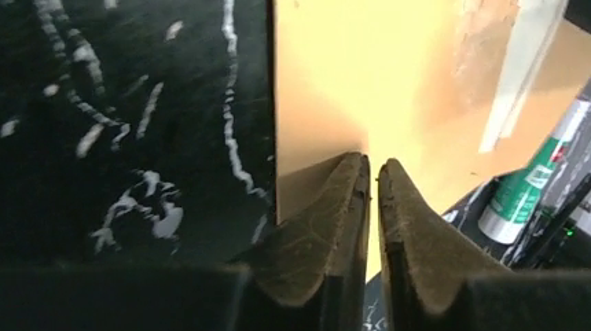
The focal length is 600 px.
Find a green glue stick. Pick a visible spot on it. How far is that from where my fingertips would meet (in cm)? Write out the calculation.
Where the fingertips would meet: at (370, 164), depth ≈ 14.9 cm
Green glue stick: at (513, 203), depth ≈ 28.6 cm
Forward = object depth − fingertip depth = 28.6 − 14.9 = 13.7 cm
Right of the fingertips ≈ 6.7 cm
Down from the fingertips ≈ 3.5 cm
Total distance = √(forward² + right² + down²) = √(13.7² + 6.7² + 3.5²) = 15.6 cm
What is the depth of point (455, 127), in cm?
18.6
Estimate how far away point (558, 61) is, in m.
0.223
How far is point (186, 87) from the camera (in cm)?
9.2
